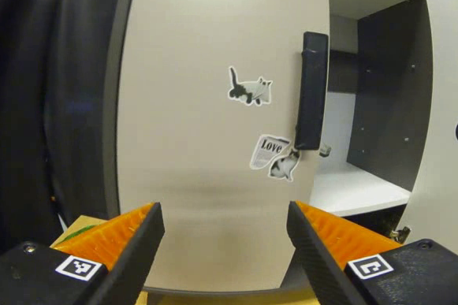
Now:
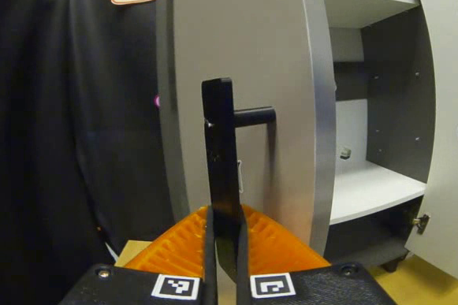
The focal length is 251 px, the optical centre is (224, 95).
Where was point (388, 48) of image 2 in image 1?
[383, 42]
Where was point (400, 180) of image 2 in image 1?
[381, 185]
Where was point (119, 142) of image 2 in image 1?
[87, 107]
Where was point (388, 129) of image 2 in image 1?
[374, 128]
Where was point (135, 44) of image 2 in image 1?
hidden
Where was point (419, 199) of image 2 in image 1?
[401, 208]
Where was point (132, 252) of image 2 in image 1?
[75, 230]
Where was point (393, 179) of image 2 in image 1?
[374, 183]
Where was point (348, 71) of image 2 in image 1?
[340, 62]
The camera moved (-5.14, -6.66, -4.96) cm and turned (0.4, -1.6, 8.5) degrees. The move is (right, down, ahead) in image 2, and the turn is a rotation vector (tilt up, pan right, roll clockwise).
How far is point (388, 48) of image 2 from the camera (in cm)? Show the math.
In image 1: (383, 42)
Lens distortion: too large to triangulate
Estimated depth ≈ 54.5 cm
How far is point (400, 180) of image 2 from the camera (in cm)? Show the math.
In image 1: (381, 185)
Lens distortion: too large to triangulate
Estimated depth ≈ 46.9 cm
